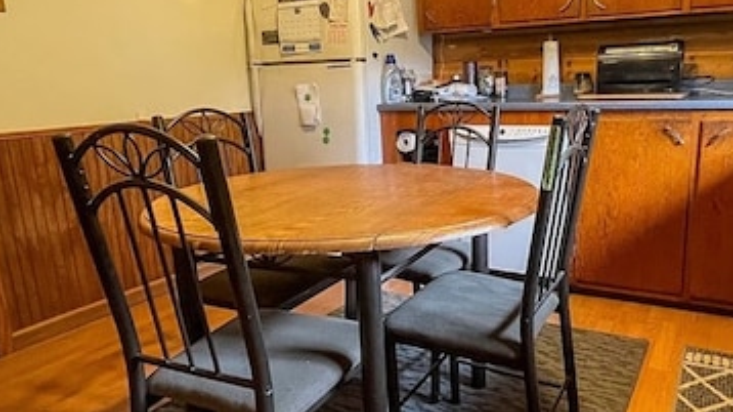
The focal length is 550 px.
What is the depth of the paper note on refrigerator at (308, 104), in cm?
299.2
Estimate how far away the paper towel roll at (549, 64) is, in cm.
301.4
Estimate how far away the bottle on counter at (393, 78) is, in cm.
303.1
